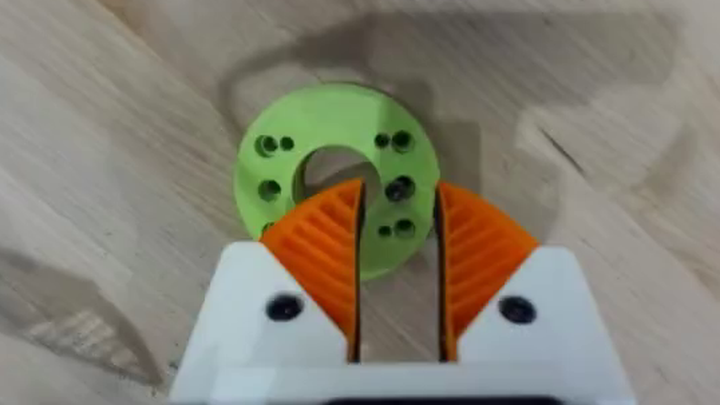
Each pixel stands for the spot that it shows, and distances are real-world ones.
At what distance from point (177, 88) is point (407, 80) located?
104 millimetres

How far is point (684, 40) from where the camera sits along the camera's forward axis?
20.5 centimetres

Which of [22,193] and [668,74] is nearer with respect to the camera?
[668,74]

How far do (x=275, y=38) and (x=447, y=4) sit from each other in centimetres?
7.7

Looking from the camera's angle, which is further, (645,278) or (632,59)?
(645,278)

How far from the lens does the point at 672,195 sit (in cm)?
22.2

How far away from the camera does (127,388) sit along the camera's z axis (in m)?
0.264

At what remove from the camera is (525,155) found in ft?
0.727

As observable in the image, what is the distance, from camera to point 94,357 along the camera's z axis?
10.28 inches

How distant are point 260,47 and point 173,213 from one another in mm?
89

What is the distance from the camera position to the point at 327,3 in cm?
21.1

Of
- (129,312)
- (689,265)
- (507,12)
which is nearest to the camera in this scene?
(507,12)

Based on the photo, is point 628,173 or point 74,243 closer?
point 628,173

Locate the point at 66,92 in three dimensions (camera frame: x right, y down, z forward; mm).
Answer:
(-133, -50, 228)

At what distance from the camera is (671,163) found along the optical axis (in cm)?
21.8

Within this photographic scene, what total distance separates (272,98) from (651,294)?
20.5cm

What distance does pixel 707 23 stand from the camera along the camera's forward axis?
0.203 m

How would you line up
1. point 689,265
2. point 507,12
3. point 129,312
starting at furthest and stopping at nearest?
point 129,312 > point 689,265 > point 507,12

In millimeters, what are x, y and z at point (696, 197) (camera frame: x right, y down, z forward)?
(158, -2, 221)

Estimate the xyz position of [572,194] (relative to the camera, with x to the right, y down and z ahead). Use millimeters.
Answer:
(100, -4, 225)

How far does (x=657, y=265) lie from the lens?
230mm

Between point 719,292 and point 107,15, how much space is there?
0.314 m
